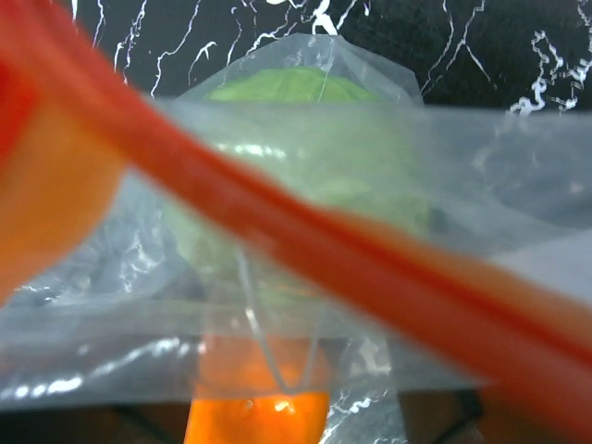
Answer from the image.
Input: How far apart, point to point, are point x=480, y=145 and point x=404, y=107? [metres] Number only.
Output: 0.037
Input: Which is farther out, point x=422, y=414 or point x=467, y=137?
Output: point x=467, y=137
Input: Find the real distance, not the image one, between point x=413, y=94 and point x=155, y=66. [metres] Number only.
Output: 0.152
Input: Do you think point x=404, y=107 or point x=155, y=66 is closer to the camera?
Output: point x=404, y=107
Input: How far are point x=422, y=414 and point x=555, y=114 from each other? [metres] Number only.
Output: 0.133
